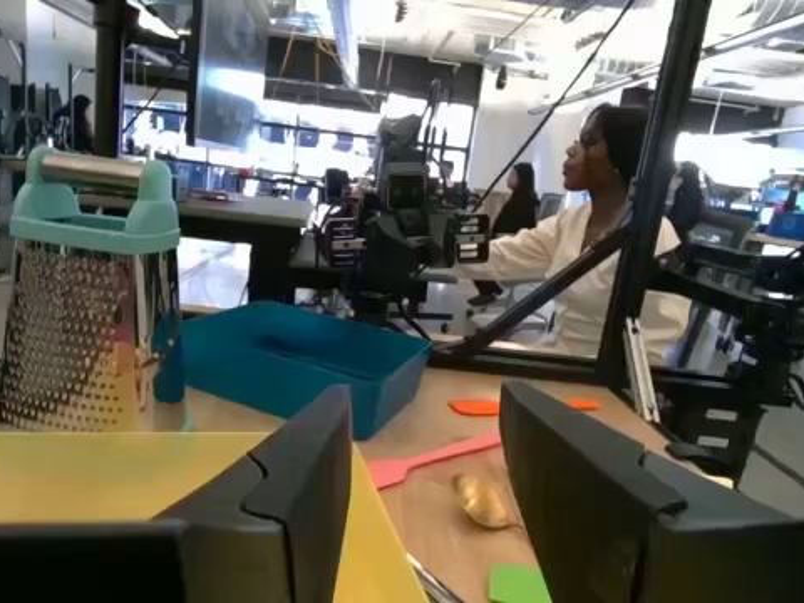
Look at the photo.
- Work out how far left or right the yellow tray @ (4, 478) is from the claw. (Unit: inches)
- left by 9.8 inches
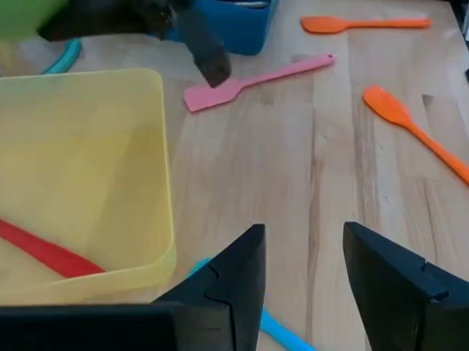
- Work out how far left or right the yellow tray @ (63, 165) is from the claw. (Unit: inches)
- left by 8.3 inches
